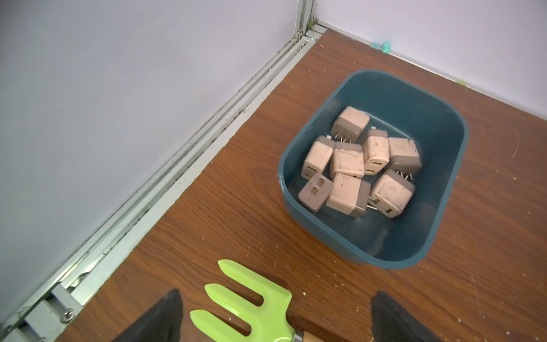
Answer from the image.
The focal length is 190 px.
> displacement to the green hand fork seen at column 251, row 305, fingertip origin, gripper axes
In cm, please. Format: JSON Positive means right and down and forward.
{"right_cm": -2.2, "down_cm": 10.9, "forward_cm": 5.8}
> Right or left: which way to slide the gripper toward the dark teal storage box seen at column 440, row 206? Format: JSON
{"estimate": "right"}
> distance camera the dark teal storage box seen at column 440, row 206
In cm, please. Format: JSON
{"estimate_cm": 19.3}
